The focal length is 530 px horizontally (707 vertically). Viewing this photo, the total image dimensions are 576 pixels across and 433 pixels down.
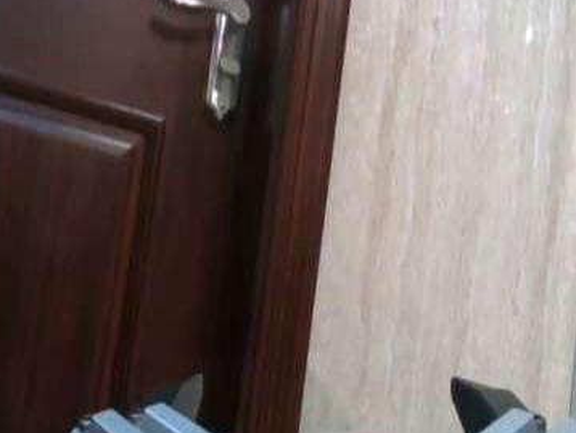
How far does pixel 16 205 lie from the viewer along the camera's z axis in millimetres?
617

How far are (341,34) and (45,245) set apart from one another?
0.407m

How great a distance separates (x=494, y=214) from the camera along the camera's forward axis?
75.9 centimetres

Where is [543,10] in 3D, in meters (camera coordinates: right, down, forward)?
(0.406, -0.245, 0.811)

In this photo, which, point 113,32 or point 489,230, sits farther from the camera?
point 489,230

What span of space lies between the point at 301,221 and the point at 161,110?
0.217m

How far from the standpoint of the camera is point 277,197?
627mm

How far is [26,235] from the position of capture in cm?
62.1

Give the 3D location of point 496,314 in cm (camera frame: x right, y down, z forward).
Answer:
(30.8, 10.8, 75.5)

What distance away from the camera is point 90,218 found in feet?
2.121

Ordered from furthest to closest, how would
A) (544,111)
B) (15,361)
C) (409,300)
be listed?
(544,111), (409,300), (15,361)

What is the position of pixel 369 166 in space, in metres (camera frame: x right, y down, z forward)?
(0.108, -0.049, 0.680)

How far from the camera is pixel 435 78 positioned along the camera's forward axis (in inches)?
28.52

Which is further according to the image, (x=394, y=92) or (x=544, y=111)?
(x=544, y=111)

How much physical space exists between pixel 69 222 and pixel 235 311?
21.7 cm

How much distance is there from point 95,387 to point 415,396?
414mm

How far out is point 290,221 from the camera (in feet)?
2.028

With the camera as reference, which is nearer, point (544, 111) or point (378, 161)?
point (378, 161)

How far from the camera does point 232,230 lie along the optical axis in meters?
0.705

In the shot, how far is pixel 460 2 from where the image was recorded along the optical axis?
0.746m

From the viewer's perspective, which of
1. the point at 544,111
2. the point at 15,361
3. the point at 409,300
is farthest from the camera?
the point at 544,111

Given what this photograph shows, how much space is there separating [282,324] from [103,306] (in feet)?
0.741

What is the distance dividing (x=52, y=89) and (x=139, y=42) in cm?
11.3
